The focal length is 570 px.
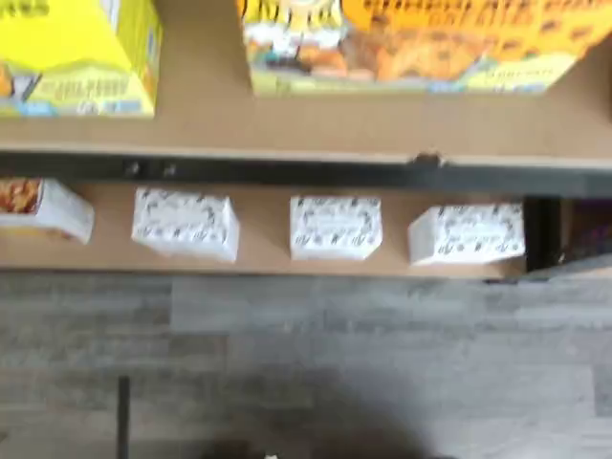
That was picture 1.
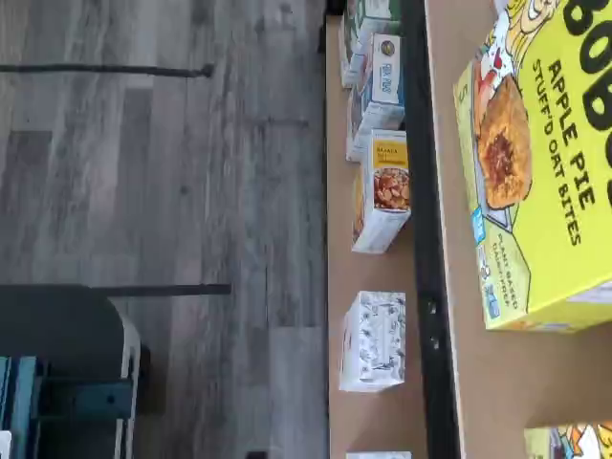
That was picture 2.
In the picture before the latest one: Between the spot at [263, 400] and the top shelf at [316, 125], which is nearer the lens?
the top shelf at [316, 125]
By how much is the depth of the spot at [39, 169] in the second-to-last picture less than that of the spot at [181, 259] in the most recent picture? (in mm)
701 mm
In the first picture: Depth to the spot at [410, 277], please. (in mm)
1013 mm
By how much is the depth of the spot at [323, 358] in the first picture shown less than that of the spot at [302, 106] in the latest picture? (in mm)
164 mm
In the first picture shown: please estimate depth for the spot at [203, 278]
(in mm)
1006 mm
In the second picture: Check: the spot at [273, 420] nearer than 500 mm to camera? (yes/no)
no
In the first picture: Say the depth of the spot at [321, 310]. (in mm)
1003 mm
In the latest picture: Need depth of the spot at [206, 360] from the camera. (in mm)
994 mm
